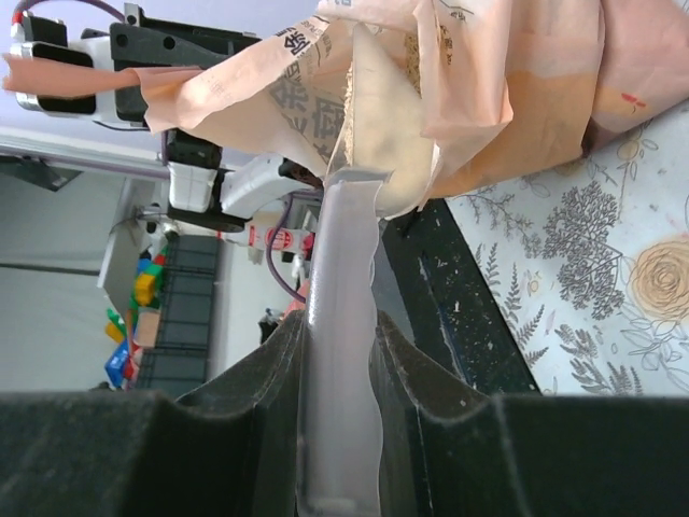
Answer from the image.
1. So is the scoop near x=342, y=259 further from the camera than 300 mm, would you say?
No
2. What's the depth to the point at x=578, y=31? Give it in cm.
19.8 cm
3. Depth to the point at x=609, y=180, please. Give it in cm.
24.5 cm
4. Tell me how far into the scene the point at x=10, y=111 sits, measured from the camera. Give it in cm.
72.2 cm
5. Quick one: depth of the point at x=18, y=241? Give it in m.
3.009 m
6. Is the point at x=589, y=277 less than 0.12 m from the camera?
No
